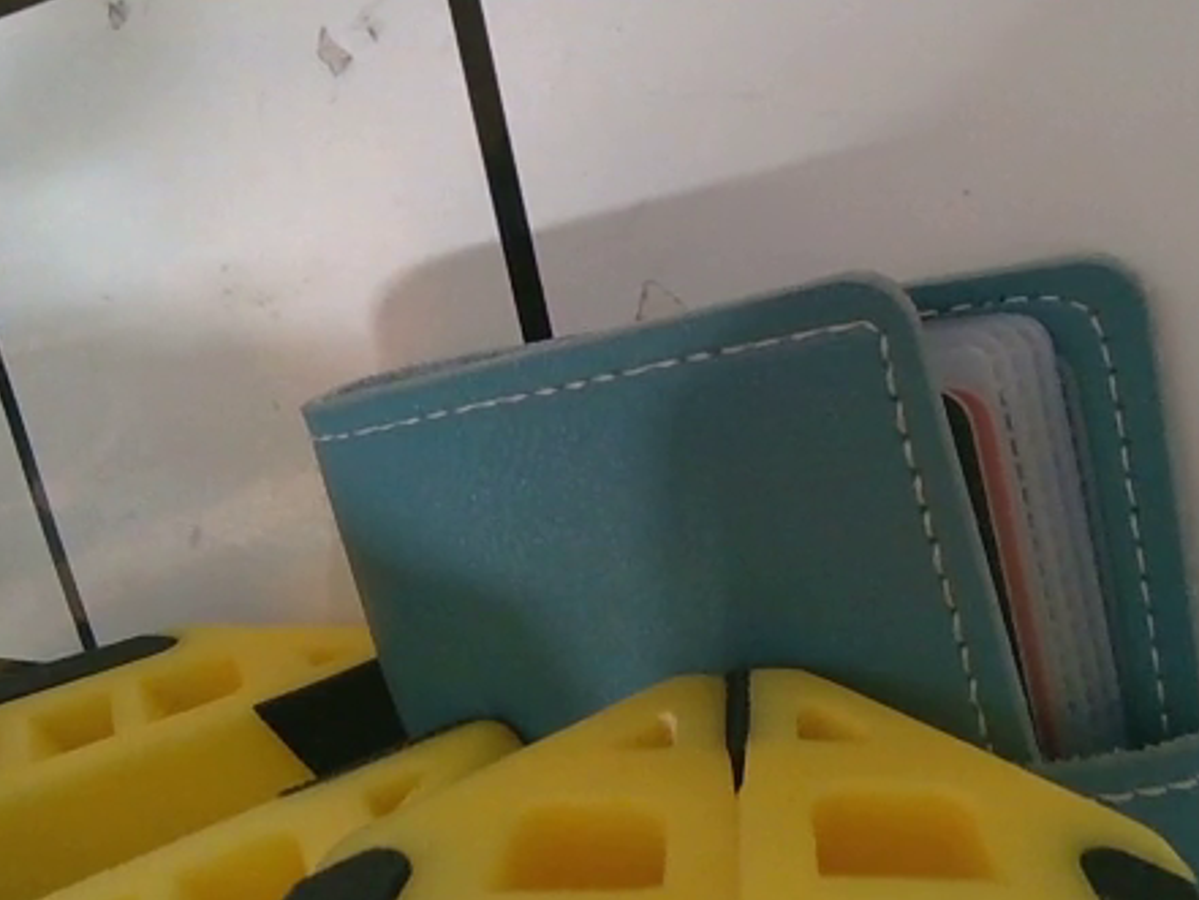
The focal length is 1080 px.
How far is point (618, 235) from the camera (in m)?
0.108
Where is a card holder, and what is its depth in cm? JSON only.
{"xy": [583, 520], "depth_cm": 9.7}
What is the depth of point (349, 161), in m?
0.121
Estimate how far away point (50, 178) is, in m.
0.144
